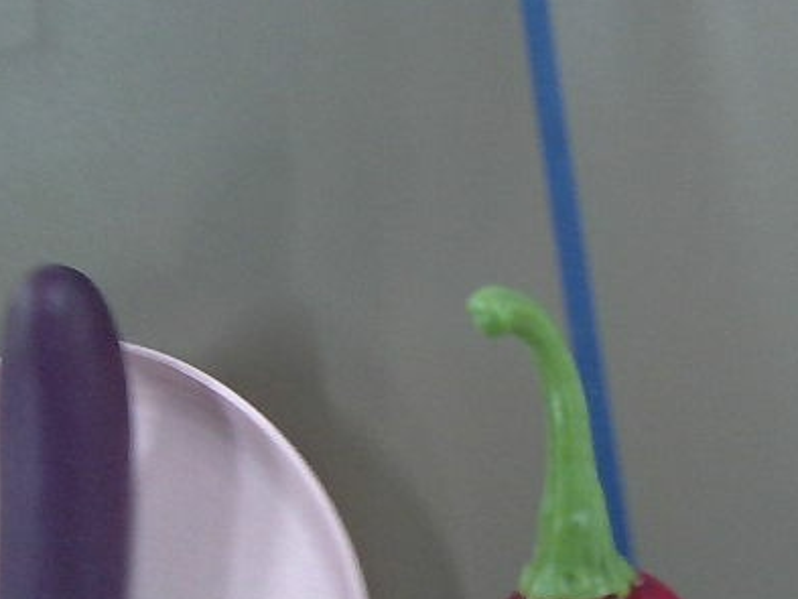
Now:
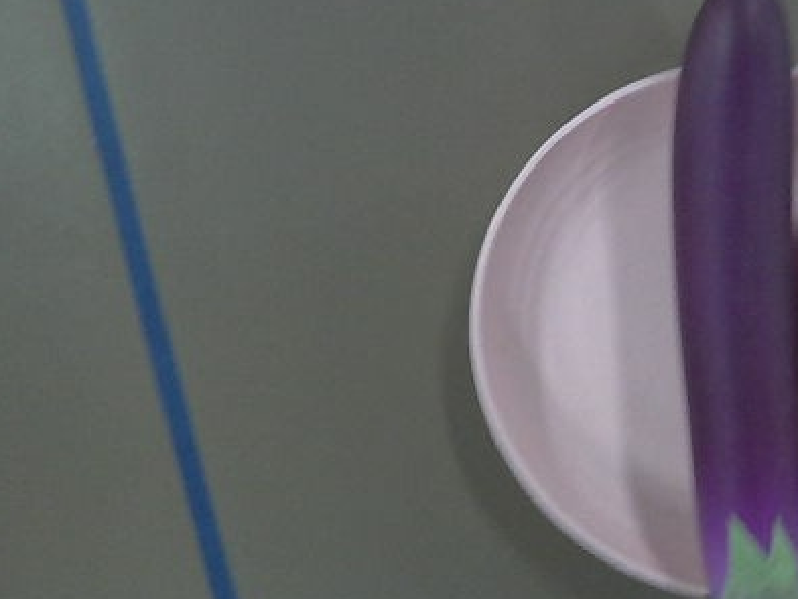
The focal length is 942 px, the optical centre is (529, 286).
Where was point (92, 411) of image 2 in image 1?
out of view
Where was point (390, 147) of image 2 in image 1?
out of view
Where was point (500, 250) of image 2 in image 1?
out of view
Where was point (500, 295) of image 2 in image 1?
out of view
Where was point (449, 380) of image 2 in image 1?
out of view
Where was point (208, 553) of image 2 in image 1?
out of view
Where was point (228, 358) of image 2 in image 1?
out of view
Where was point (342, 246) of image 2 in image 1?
out of view
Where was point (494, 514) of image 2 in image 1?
out of view
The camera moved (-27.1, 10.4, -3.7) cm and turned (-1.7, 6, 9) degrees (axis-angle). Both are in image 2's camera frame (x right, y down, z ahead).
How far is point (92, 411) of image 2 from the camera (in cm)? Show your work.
Same point in image 1: out of view, so can't triangulate
Depth ≈ 38.6 cm
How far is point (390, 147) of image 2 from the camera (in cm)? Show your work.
Same point in image 1: out of view, so can't triangulate
Depth ≈ 37.7 cm
